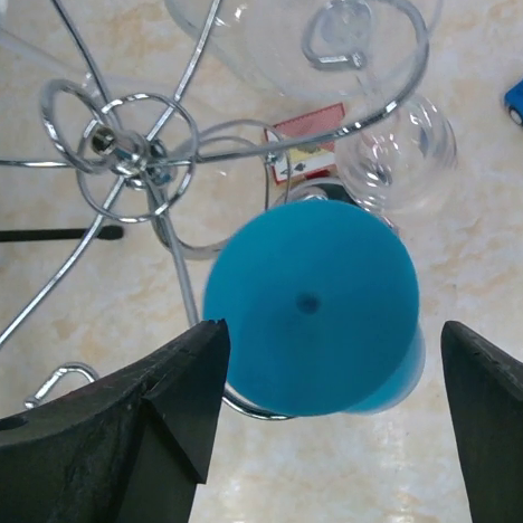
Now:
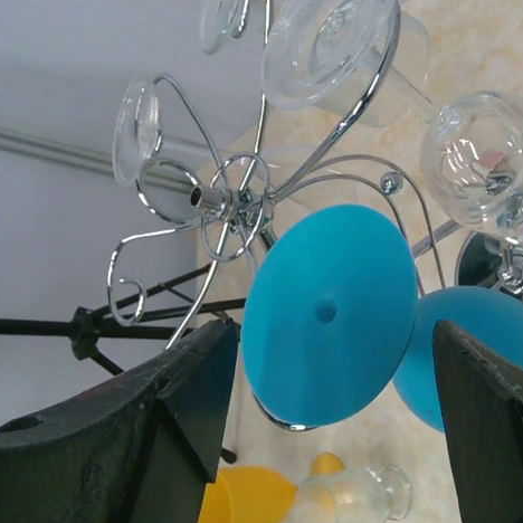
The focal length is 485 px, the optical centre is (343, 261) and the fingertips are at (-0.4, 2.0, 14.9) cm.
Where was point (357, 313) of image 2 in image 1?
[347, 306]
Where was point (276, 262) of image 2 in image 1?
[249, 247]
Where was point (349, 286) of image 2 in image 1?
[337, 280]
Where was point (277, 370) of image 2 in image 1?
[253, 359]
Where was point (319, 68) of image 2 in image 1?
[317, 51]
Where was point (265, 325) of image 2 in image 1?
[237, 313]
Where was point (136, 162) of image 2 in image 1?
out of view
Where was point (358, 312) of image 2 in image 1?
[347, 306]
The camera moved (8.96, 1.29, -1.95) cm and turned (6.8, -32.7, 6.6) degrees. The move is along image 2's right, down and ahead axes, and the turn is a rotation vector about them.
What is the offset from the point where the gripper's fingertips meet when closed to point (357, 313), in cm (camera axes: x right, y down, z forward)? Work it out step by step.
Same point in image 1: (347, 306)
Lens distortion: small
With the camera's turn undone = (347, 306) rotated by (-6.8, 32.7, -6.6) degrees = (674, 362)
Parallax in x = 674 - 357 = 317 px
Pixels from centre = 674 - 343 = 331 px
Depth = (focal length · move right - pixels from centre · move ahead) / parallax = (485 · 8.96 - 331 · (-1.95)) / 317 = (4345.6 - (-645.45)) / 317 = 4991.05 / 317 = 15.7 cm
Right of the camera = (x - centre x) · depth / focal length = (357 - 343) · 15.7 / 485 = 0.5 cm
Down from the camera = (y - centre y) · depth / focal length = (313 - 261) · 15.7 / 485 = 1.7 cm
Offset = (right, down, depth) - fingertips = (0.5, 1.7, 15.7) - (-0.4, 2.0, 14.9) = (0.9, -0.3, 0.8) cm
Between the fingers? maybe
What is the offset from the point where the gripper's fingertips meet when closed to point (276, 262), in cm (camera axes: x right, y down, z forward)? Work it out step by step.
Same point in image 1: (249, 247)
Lens distortion: small
With the camera's turn undone = (249, 247) rotated by (-6.8, 32.7, -6.6) degrees = (539, 302)
Parallax in x = 539 - 276 = 263 px
Pixels from centre = 539 - 343 = 196 px
Depth = (focal length · move right - pixels from centre · move ahead) / parallax = (485 · 8.96 - 196 · (-1.95)) / 263 = (4345.6 - (-382.2)) / 263 = 4727.8 / 263 = 18.0 cm
Right of the camera = (x - centre x) · depth / focal length = (276 - 343) · 18.0 / 485 = -2.5 cm
Down from the camera = (y - centre y) · depth / focal length = (262 - 261) · 18.0 / 485 = 0.0 cm
Offset = (right, down, depth) - fingertips = (-2.5, 0.0, 18.0) - (-0.4, 2.0, 14.9) = (-2.1, -2.0, 3.1) cm
Between the fingers? no
